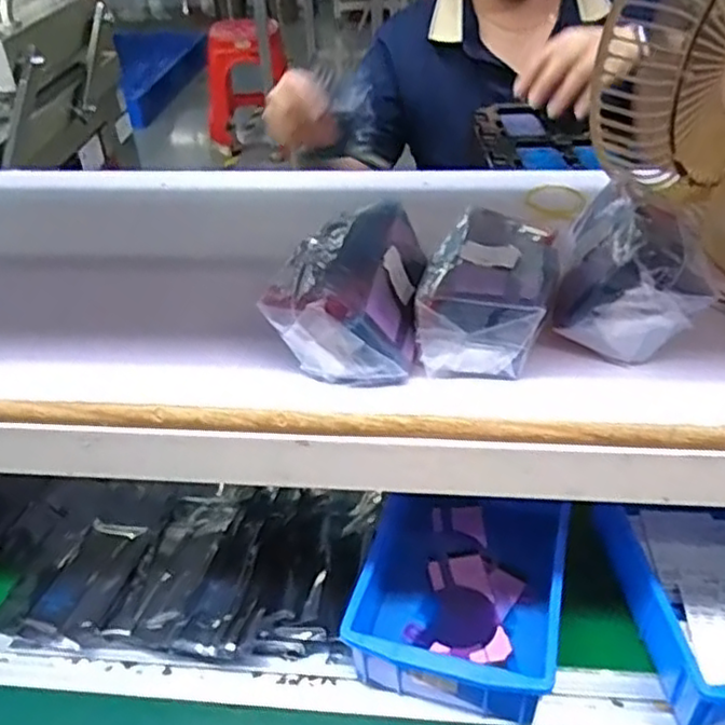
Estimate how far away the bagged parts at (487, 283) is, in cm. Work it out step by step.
Endpoints: (484, 208), (484, 377)
Real span ≈ 9.5 cm
Span in the image = 377 - 208 = 169 px
Focal length ≈ 730 px
Distance = focal length * real span / span in the image = 730 * 9.5 / 169 = 41.0 cm
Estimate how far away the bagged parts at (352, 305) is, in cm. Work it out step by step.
Endpoints: (368, 206), (367, 387)
Real span ≈ 10.2 cm
Span in the image = sqrt((368 - 367)^2 + (387 - 206)^2) = 181 px
Distance = focal length * real span / span in the image = 730 * 10.2 / 181 = 41.1 cm
